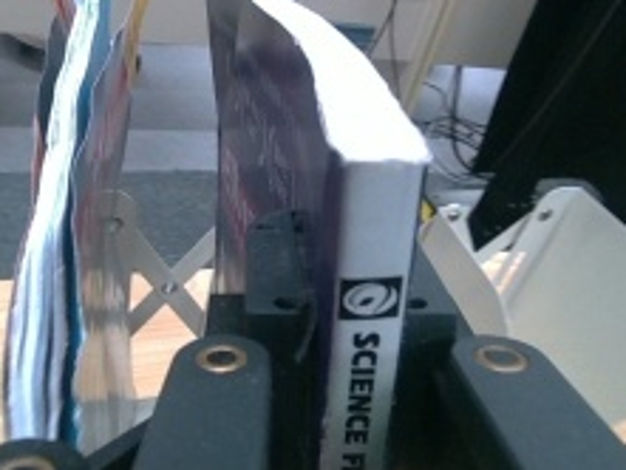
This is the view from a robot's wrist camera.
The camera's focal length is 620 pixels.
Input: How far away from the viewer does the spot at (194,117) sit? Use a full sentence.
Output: Along the camera's viewing axis, the spot at (194,117) is 1.87 meters out.
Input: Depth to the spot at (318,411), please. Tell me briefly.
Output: The spot at (318,411) sits 0.08 meters from the camera.
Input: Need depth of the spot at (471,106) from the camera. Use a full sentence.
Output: In this image, the depth of the spot at (471,106) is roughly 2.15 meters.
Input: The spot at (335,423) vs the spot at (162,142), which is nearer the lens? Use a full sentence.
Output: From the camera's viewpoint, the closer of the spot at (335,423) and the spot at (162,142) is the spot at (335,423).
